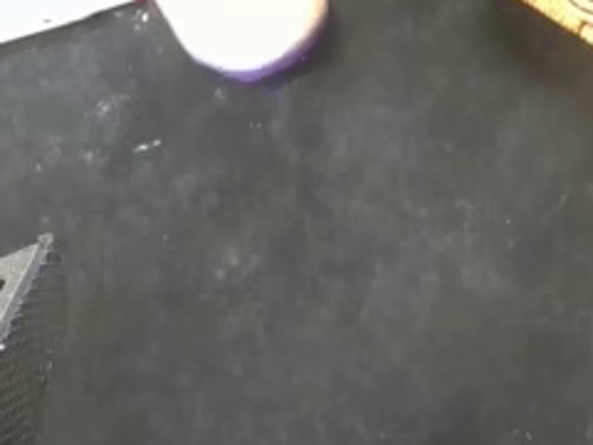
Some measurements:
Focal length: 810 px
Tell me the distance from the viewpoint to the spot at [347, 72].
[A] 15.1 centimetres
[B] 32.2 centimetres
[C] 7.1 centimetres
B
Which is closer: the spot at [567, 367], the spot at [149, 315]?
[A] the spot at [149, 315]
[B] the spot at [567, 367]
B
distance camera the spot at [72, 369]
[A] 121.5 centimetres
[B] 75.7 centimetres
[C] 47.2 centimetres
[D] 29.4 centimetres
D
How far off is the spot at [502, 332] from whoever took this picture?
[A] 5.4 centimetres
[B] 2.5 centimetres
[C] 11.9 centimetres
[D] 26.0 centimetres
D
